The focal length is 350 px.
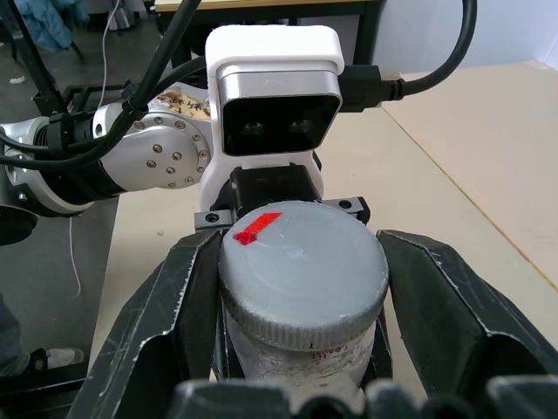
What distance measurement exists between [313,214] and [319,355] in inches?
1.66

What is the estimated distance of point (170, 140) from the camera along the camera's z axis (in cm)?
20.5

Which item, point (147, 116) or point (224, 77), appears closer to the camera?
point (224, 77)

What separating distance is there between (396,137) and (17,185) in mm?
450

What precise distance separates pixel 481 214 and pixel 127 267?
0.371m

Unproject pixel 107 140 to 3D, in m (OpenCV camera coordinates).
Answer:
(-0.083, -0.036, 0.171)

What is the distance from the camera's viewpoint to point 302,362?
8.7 centimetres

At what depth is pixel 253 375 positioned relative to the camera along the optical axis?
9.8 centimetres

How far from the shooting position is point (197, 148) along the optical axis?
0.212m

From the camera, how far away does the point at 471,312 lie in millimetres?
61

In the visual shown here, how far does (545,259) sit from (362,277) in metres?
0.337

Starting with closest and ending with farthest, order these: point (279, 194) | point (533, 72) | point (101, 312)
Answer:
point (279, 194)
point (101, 312)
point (533, 72)

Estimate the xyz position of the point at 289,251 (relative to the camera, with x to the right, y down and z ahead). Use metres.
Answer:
(0.004, 0.011, 0.095)

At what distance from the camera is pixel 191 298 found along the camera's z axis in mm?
67

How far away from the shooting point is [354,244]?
98 millimetres

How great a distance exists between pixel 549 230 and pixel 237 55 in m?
0.397

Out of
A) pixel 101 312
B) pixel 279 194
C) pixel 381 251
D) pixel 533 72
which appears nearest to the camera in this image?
pixel 381 251

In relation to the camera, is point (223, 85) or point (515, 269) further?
point (515, 269)

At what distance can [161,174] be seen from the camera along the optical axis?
22.1 cm

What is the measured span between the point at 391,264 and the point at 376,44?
1232mm

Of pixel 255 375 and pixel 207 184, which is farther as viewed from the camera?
pixel 207 184

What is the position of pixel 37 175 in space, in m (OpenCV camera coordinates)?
(-0.146, -0.022, 0.212)

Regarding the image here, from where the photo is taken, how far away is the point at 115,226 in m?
0.354
